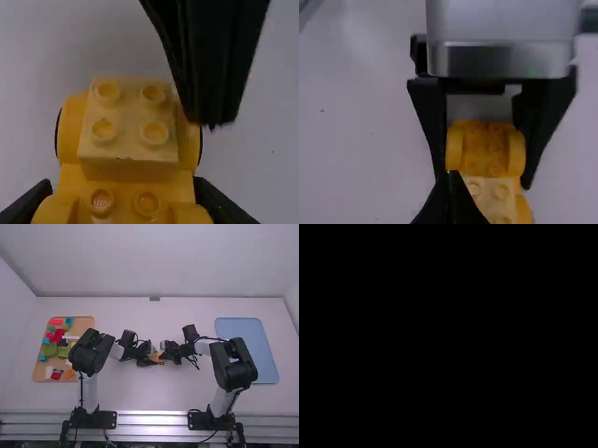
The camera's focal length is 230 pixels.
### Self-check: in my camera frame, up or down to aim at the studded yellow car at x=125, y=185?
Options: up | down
up

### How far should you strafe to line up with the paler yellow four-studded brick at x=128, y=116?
Right: 0.2 centimeters

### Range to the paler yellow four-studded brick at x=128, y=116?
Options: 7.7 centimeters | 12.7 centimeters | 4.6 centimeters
7.7 centimeters

